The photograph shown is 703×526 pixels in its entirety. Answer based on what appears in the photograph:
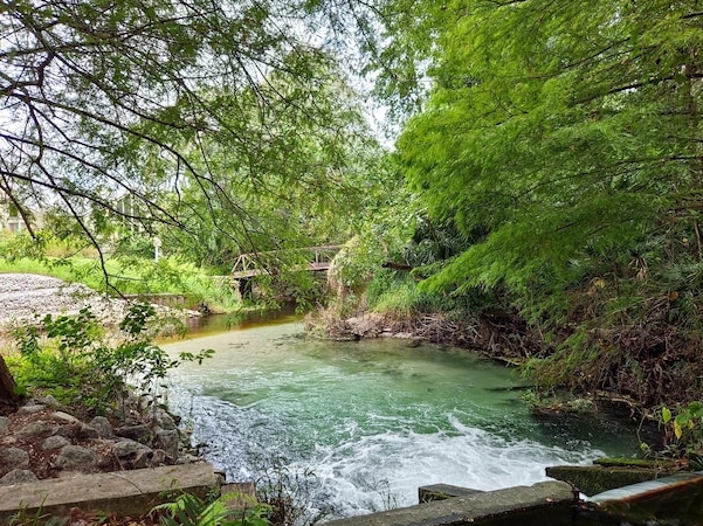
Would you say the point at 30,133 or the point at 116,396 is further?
the point at 116,396

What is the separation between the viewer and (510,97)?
2.70 metres

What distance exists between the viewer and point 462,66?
116 inches

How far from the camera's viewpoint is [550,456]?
15.0 feet

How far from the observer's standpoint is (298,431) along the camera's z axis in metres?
5.50

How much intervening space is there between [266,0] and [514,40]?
158 centimetres

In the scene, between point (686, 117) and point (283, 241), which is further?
point (283, 241)

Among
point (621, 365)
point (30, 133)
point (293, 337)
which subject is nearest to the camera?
point (30, 133)

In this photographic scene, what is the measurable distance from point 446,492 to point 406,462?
1560 mm

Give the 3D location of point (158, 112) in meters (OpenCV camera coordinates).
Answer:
(-1.35, -1.05, 3.01)

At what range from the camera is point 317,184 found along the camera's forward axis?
332cm

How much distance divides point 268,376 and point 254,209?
5.29 meters

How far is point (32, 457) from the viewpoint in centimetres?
295

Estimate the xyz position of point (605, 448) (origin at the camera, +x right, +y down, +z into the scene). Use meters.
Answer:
(2.73, 2.00, 4.67)

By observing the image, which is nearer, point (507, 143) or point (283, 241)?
point (507, 143)

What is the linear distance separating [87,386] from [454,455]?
4.16 metres

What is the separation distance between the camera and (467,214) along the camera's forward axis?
3326mm

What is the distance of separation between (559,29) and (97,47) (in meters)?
2.77

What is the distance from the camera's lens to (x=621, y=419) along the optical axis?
17.7 ft

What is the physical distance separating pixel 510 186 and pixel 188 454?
3.98 meters

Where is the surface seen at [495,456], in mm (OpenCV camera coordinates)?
(1548, 2086, 4643)

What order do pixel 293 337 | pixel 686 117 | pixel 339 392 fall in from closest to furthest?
pixel 686 117 → pixel 339 392 → pixel 293 337

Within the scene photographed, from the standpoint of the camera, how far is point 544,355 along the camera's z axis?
7.71 metres
